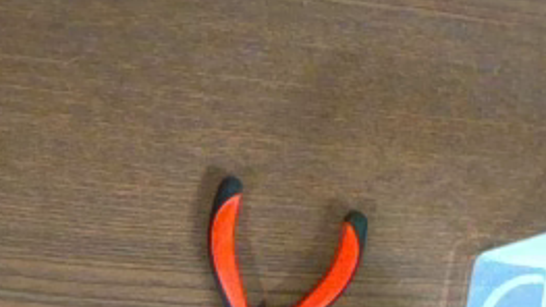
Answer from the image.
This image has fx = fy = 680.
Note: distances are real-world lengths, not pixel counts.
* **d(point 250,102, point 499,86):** 12.8 centimeters.
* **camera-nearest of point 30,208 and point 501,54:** Point 30,208.
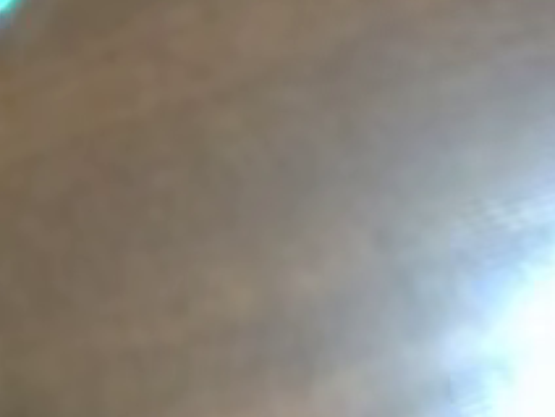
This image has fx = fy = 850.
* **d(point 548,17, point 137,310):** 19.0 centimeters.
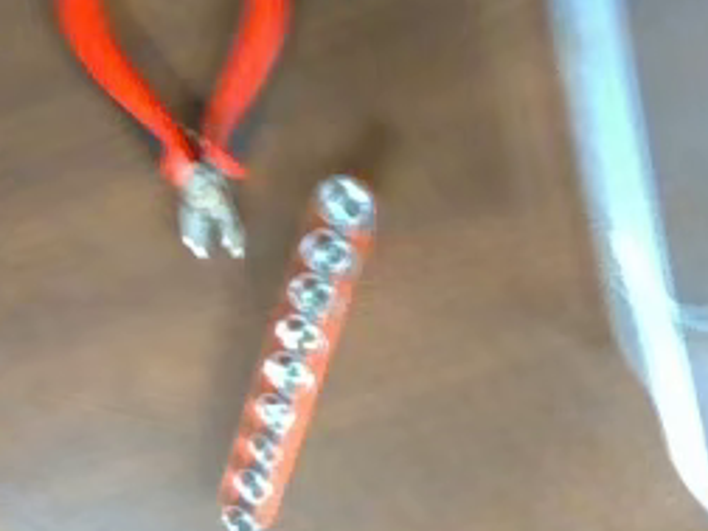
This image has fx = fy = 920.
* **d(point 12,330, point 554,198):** 18.7 centimeters.
